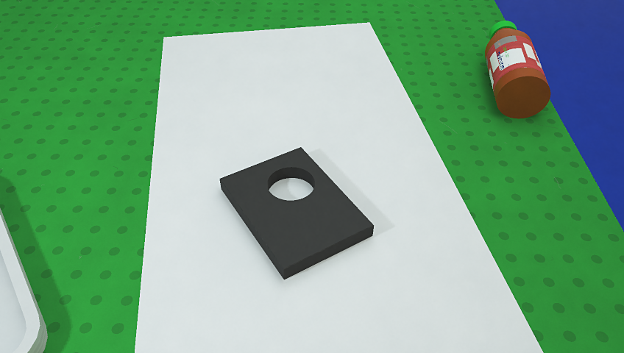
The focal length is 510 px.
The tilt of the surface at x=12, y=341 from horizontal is 0°.
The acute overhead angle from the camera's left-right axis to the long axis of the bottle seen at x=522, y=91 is 83°.
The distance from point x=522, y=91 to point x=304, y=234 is 10 inches.
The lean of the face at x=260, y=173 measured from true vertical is 90°.
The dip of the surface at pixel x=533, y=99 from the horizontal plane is 90°.
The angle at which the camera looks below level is 43°.
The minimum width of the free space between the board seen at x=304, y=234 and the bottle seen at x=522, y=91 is 8 inches.
